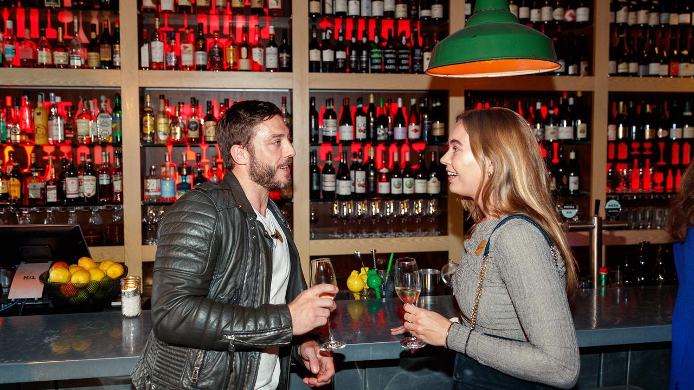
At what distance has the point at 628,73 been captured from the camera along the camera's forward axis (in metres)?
4.04

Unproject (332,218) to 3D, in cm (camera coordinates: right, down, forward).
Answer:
(-11, 18, 412)

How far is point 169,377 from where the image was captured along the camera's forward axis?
141 cm

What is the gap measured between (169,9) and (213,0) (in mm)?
319

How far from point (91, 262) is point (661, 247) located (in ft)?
10.3

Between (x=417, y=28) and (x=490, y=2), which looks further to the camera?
(x=417, y=28)

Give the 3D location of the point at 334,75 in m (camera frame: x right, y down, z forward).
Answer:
(-0.08, -0.78, 3.61)

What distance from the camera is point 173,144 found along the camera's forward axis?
3660 mm

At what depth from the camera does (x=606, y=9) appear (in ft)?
12.6

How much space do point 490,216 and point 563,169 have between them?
3081mm

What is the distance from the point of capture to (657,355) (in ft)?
6.86

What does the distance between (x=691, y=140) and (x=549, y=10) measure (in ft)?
4.94

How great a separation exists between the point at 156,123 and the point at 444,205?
6.78 feet

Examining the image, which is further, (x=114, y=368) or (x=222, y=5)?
(x=222, y=5)

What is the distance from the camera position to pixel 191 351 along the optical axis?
1404mm

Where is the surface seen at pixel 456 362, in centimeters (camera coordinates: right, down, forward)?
(27, 42, 137)

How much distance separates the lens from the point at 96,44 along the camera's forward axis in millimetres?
3582

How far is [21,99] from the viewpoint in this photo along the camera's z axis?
3.61m

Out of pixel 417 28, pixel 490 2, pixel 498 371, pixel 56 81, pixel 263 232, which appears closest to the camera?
pixel 498 371

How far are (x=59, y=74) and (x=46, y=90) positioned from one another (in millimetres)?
394

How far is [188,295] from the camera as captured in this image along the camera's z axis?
1.33m

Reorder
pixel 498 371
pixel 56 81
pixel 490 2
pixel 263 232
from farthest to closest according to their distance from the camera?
pixel 56 81, pixel 490 2, pixel 263 232, pixel 498 371

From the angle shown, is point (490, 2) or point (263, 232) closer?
point (263, 232)
